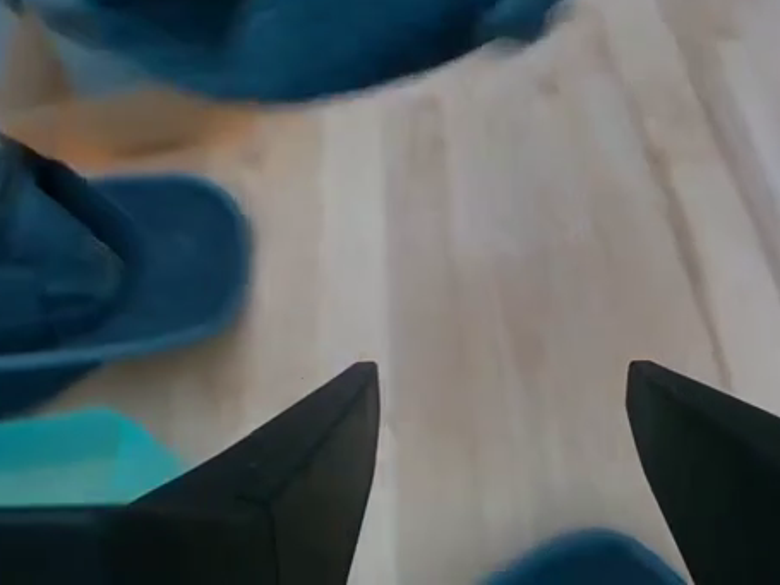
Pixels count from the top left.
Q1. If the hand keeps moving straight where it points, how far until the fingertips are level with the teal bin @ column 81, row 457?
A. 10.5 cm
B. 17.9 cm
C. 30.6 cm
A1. B

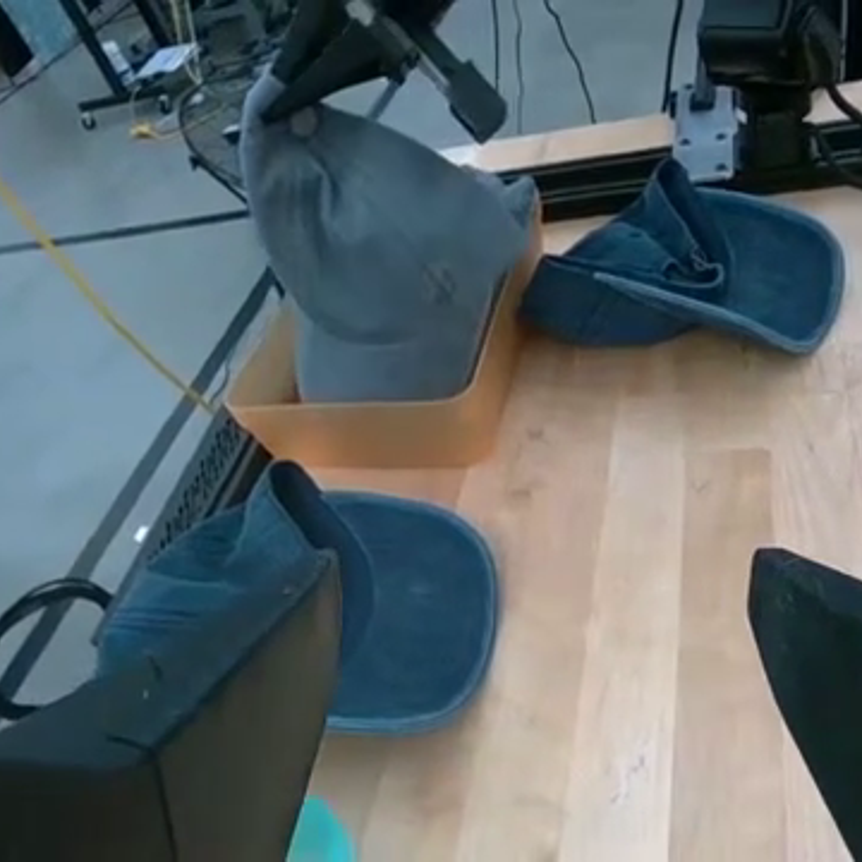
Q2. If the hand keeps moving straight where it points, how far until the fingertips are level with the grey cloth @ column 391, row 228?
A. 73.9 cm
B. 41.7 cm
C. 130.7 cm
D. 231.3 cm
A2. B

